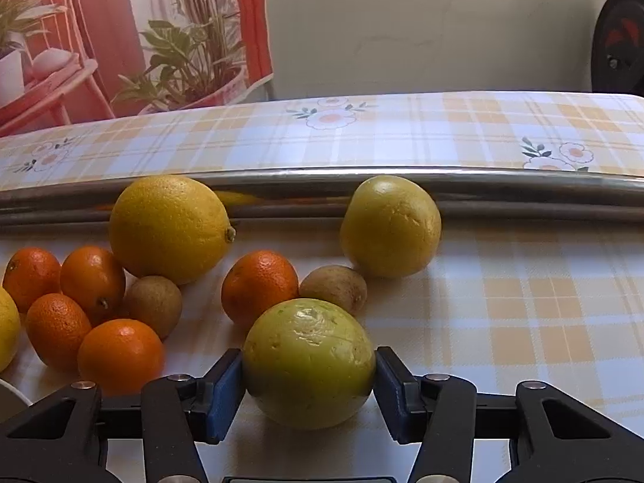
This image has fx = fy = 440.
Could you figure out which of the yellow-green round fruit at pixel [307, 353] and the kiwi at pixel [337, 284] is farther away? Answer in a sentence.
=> As for the yellow-green round fruit at pixel [307, 353] and the kiwi at pixel [337, 284], the farther away is the kiwi.
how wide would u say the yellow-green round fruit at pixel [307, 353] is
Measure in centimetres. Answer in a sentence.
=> The breadth of the yellow-green round fruit at pixel [307, 353] is about 3.9 cm.
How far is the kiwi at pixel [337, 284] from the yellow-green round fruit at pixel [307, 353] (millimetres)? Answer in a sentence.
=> distance from the kiwi at pixel [337, 284] to the yellow-green round fruit at pixel [307, 353] is roughly 65 mm
